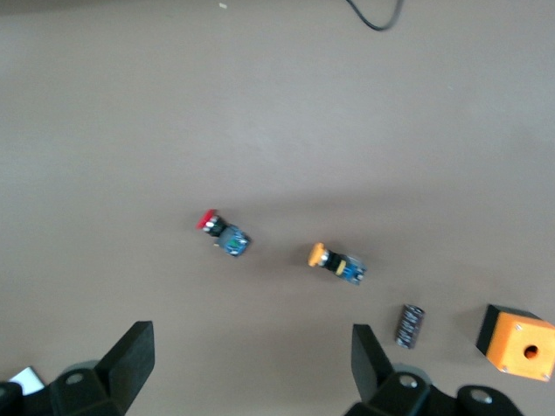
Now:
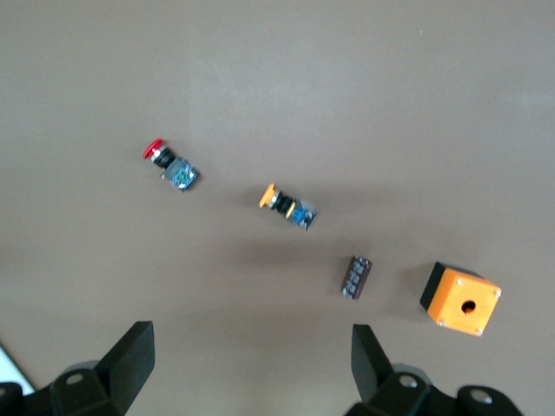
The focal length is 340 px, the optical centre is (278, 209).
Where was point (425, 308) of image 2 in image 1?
[483, 354]
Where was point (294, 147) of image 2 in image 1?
[337, 205]
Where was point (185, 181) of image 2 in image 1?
[238, 248]
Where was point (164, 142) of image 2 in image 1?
[215, 211]
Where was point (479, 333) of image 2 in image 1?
[546, 378]
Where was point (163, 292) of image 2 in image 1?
[220, 354]
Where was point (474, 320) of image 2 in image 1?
[538, 365]
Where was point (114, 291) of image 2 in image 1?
[172, 356]
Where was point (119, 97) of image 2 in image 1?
[170, 174]
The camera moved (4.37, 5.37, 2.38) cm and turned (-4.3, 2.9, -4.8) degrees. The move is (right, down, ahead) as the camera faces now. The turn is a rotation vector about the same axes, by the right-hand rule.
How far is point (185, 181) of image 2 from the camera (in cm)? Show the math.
Match in image 1: (238, 248)
Lens distortion: small
Corrected for the turn = (238, 248) rotated by (4.3, -2.9, 4.8) degrees = (219, 218)
Shift in y = 218 − 181 = 37 px
Pixels from centre = 218 − 209 = 9 px
Depth = (focal length × move down − pixels from centre × move ahead) / shift = (340 × 5.37 − 9 × 2.38) / 37 = (1825.8 − 21.42) / 37 = 1804.38 / 37 = 48.8 cm
